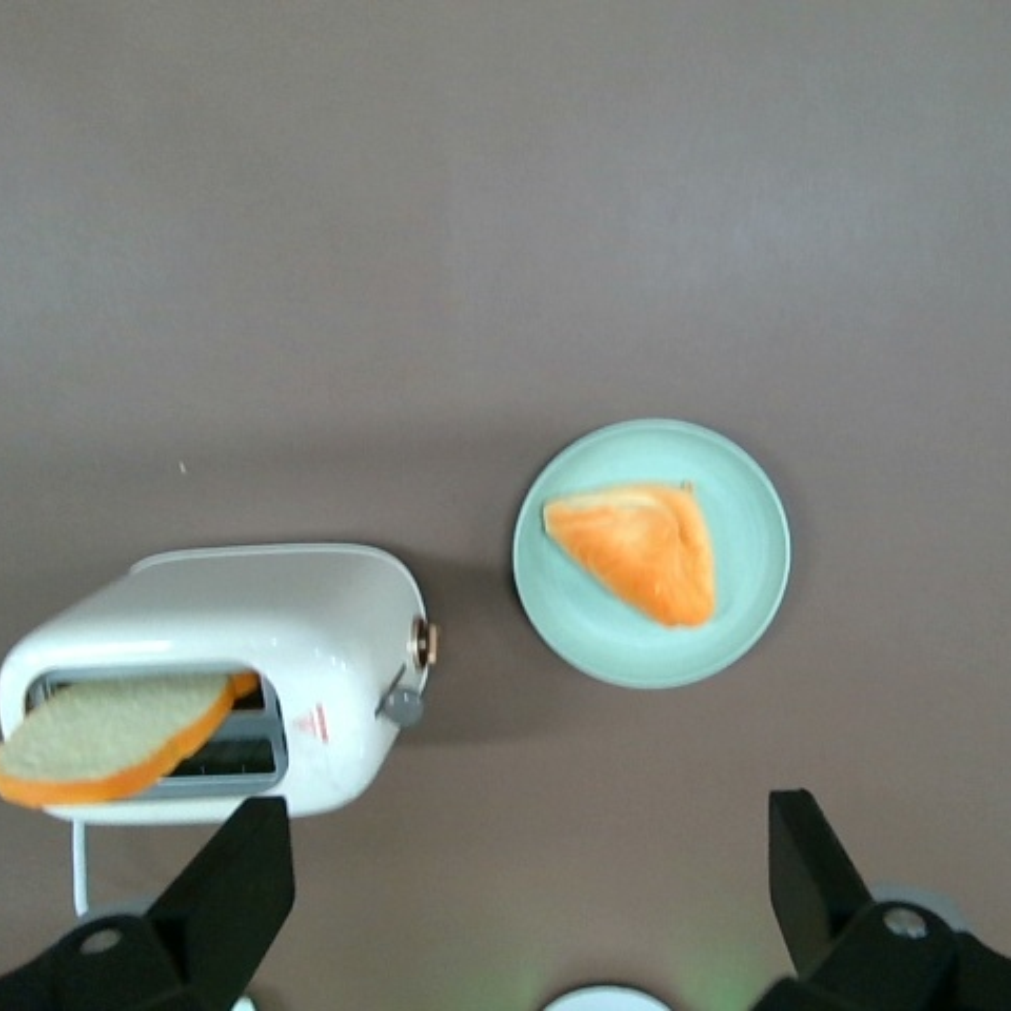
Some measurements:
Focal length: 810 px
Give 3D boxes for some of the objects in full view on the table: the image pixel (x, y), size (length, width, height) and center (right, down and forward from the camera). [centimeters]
1. light green plate: [605, 639], [19.8, 19.7, 1.8], [10.8, 3.8, 59.6] cm

